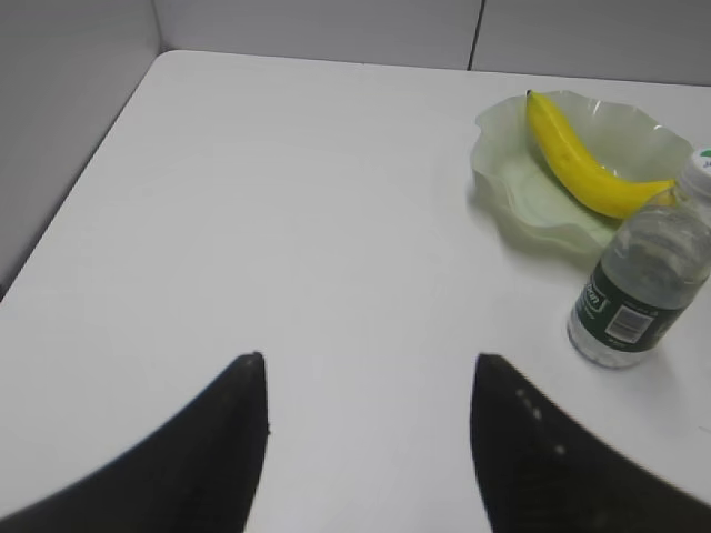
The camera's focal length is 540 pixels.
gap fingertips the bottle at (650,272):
28.5 cm
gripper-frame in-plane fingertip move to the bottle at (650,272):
17.9 cm right; 6.4 cm down
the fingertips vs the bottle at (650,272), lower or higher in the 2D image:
lower
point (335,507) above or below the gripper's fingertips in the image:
below
